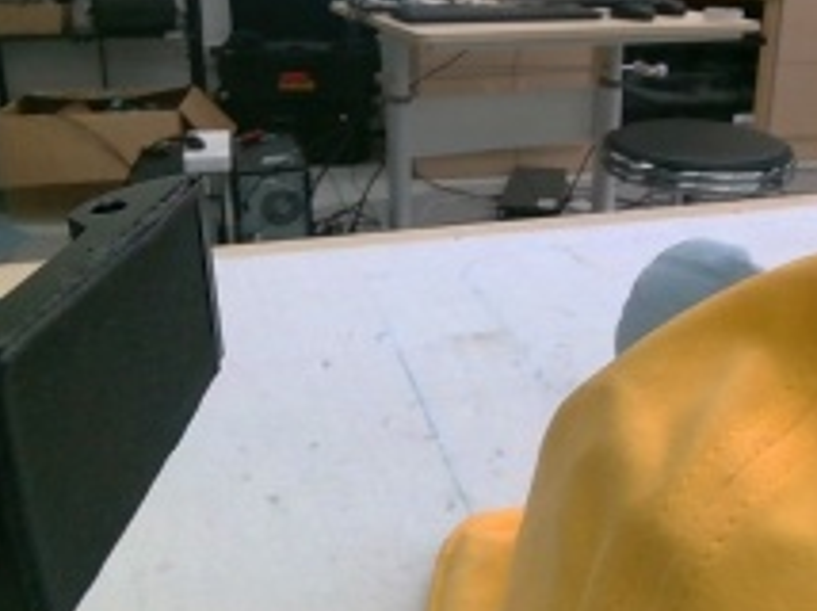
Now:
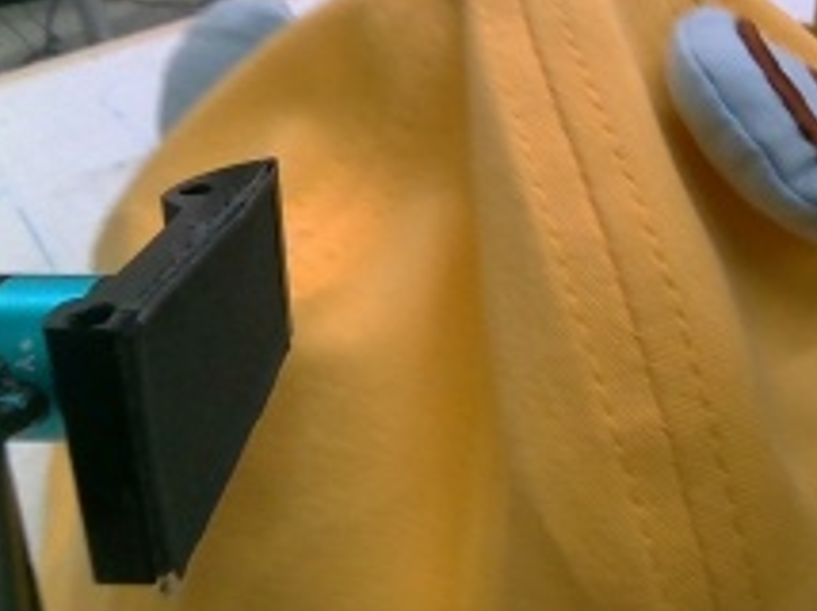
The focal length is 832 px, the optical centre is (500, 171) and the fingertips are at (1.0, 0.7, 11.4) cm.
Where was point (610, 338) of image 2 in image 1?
out of view
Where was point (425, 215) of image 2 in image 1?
out of view
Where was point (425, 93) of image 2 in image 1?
out of view
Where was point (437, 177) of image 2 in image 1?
out of view
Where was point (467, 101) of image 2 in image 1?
out of view
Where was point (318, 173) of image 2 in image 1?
[771, 395]
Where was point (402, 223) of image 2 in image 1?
out of view
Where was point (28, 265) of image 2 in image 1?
[406, 400]
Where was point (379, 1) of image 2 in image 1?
out of view
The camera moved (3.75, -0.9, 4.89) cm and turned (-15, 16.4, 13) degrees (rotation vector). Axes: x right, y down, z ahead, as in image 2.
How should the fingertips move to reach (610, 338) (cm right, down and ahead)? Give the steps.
Same point in image 1: out of view, so can't triangulate
Estimated depth ≈ 9.9 cm
Right of the camera = (x - centre x) × depth / focal length = (610 - 500) × 9.9 / 832 = 1.3 cm
Down from the camera = (y - centre y) × depth / focal length = (338 - 171) × 9.9 / 832 = 2.0 cm
From the fingertips = (right, down, depth) - fingertips = (1.3, 2.0, 9.9) - (1.0, 0.7, 11.4) = (0.3, 1.3, -1.5) cm
Between the fingers? yes
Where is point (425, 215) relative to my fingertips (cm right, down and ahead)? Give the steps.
Same point in image 1: out of view, so can't triangulate
Estimated depth ≈ 12.3 cm
Right of the camera = (x - centre x) × depth / focal length = (425 - 500) × 12.3 / 832 = -1.1 cm
Down from the camera = (y - centre y) × depth / focal length = (215 - 171) × 12.3 / 832 = 0.7 cm
From the fingertips = (right, down, depth) - fingertips = (-1.1, 0.7, 12.3) - (1.0, 0.7, 11.4) = (-2.1, 0.0, 0.9) cm
Between the fingers? maybe
